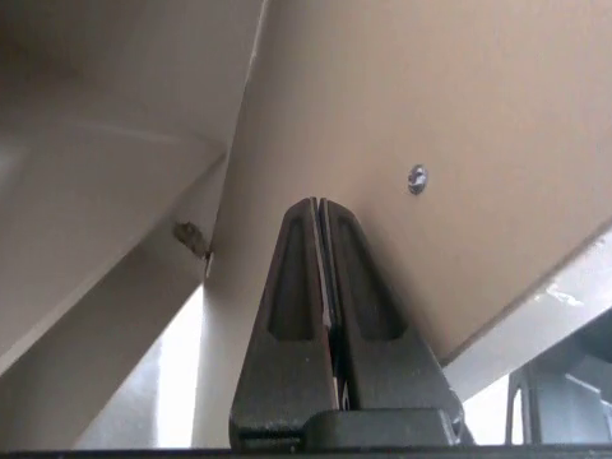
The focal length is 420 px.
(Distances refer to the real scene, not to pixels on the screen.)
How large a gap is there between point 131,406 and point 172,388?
0.07 metres

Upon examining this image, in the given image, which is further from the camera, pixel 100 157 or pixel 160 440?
pixel 160 440

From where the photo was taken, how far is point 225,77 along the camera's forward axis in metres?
0.46

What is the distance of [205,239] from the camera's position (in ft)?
2.03

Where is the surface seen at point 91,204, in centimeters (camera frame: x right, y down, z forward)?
(-21.4, -2.5, 40.5)

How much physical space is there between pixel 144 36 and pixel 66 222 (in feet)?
0.75

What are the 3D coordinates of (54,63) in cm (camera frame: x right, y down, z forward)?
(-32.2, -21.3, 51.9)

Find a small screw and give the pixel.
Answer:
(418, 177)

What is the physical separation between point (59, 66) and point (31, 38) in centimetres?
4.4

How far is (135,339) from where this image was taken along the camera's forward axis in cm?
61.7

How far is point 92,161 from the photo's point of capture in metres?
0.44

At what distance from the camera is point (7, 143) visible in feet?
1.38

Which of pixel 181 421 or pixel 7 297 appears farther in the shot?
pixel 181 421

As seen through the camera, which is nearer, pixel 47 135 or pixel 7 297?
pixel 7 297

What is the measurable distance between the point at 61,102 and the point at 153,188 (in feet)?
0.56

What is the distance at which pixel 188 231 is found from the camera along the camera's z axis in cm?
62.6

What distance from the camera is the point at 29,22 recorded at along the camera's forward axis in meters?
0.50

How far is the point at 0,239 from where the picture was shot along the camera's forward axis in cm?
35.1
